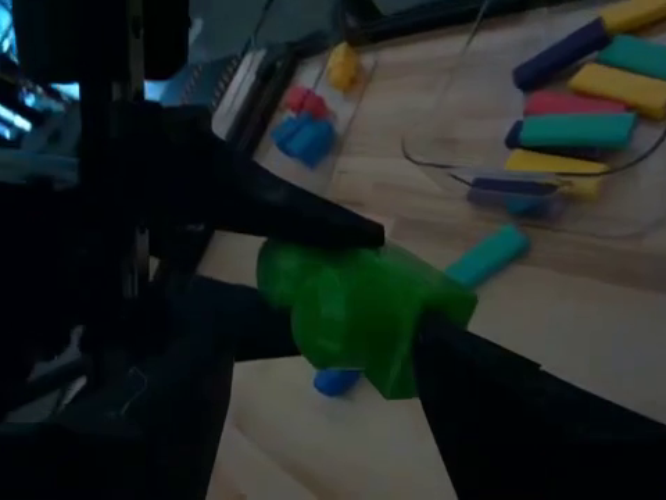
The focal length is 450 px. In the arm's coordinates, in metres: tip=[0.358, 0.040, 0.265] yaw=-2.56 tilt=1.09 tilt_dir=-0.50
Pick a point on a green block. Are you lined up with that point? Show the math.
Green block: at (654, 60)
Going straight down, the gripper lands at: (594, 445)
Error right in the image ≈ 0.123 m
Error up in the image ≈ 0.260 m
Image right, in the arm's axes = (cos(yaw), sin(yaw)) = (cos(-2.56), sin(-2.56)) = (-0.836, -0.549)
Image up, in the arm's axes = (-sin(yaw), cos(yaw)) = (0.549, -0.836)
Move = error right × image right + error up × image up = 0.123 × (-0.836, -0.549) + 0.260 × (0.549, -0.836) = (0.040, -0.285) m
Goal = tip + move = (0.358, 0.040) + (0.040, -0.285) = (0.398, -0.245) m
Distance to move = √(0.040² + (-0.285)²) = 0.288 m
Lined up (within 0.02 m)? 0.288 ≥ 0.02, so no
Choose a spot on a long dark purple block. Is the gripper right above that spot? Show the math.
Long dark purple block: at (588, 39)
Going straight down, the gripper lands at: (594, 445)
Error right in the image ≈ 0.094 m
Error up in the image ≈ 0.302 m
Image right, in the arm's axes = (cos(yaw), sin(yaw)) = (cos(-2.56), sin(-2.56)) = (-0.836, -0.549)
Image up, in the arm's axes = (-sin(yaw), cos(yaw)) = (0.549, -0.836)
Move = error right × image right + error up × image up = 0.094 × (-0.836, -0.549) + 0.302 × (0.549, -0.836) = (0.087, -0.304) m
Goal = tip + move = (0.358, 0.040) + (0.087, -0.304) = (0.445, -0.264) m
Distance to move = √(0.087² + (-0.304)²) = 0.316 m
Lined up (within 0.02 m)? 0.316 ≥ 0.02, so no
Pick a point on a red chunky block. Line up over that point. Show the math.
Red chunky block: at (545, 103)
Going straight down, the gripper lands at: (594, 445)
Error right in the image ≈ 0.049 m, after correcting for the viewing angle (in raw pixels, the point is left of the landing spot)
Error up in the image ≈ 0.267 m
Image right, in the arm's axes = (cos(yaw), sin(yaw)) = (cos(-2.56), sin(-2.56)) = (-0.836, -0.549)
Image up, in the arm's axes = (-sin(yaw), cos(yaw)) = (0.549, -0.836)
Move = error right × image right + error up × image up = 0.049 × (-0.836, -0.549) + 0.267 × (0.549, -0.836) = (0.106, -0.250) m
Goal = tip + move = (0.358, 0.040) + (0.106, -0.250) = (0.464, -0.210) m
Distance to move = √(0.106² + (-0.250)²) = 0.272 m
Lined up already (within 0.02 m)? 0.272 ≥ 0.02, so no
